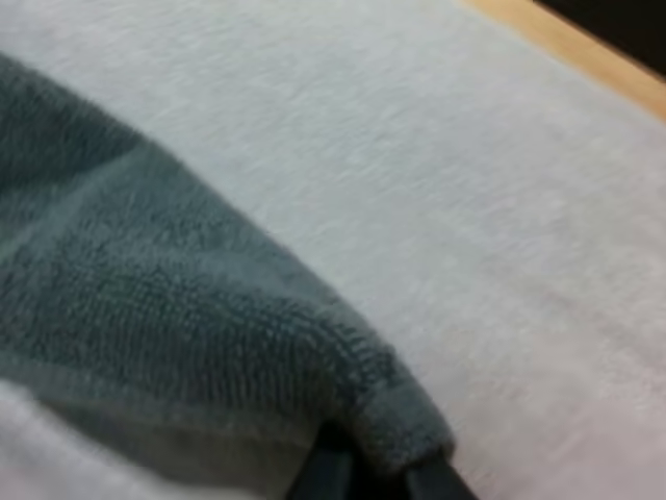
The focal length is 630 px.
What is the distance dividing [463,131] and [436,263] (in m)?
0.107

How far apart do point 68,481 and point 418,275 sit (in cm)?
23.5

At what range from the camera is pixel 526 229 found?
442mm

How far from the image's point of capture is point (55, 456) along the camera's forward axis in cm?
33.2

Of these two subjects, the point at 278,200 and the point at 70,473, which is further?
the point at 278,200

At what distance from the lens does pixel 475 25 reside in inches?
19.69

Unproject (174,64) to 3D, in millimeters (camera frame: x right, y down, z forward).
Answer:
(-113, -133, 432)

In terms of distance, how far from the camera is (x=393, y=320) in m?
0.402

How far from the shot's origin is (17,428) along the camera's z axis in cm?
33.4

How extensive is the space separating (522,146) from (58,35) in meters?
0.330

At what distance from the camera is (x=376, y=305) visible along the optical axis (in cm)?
40.2

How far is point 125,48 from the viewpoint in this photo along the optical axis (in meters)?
0.430

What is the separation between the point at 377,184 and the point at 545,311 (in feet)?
0.461

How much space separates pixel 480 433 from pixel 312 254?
149mm

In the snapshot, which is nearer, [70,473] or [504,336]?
[70,473]

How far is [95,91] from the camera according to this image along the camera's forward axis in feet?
1.358

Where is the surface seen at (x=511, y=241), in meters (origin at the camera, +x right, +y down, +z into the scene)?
(0.118, -0.013, 0.437)

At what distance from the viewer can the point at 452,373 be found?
39.5cm

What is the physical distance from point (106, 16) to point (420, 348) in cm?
30.9

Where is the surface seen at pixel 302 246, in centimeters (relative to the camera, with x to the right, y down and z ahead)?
(-2.4, -0.9, 40.4)
